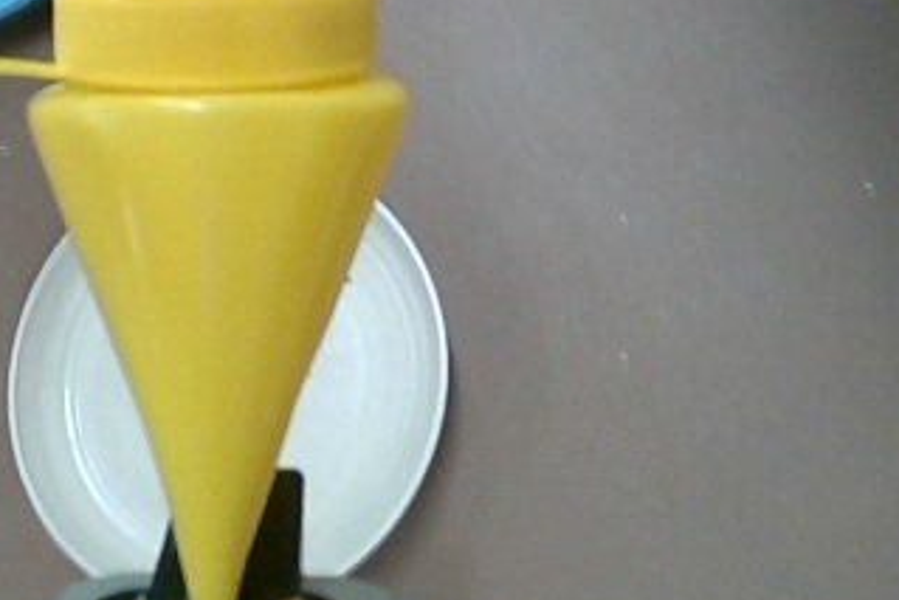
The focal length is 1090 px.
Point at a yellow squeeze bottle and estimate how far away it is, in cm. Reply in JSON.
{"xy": [215, 133], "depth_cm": 11.3}
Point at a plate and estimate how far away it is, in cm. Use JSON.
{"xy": [379, 381], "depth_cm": 46.2}
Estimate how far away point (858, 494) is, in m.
0.42
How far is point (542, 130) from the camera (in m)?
0.49
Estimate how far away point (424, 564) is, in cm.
44.7
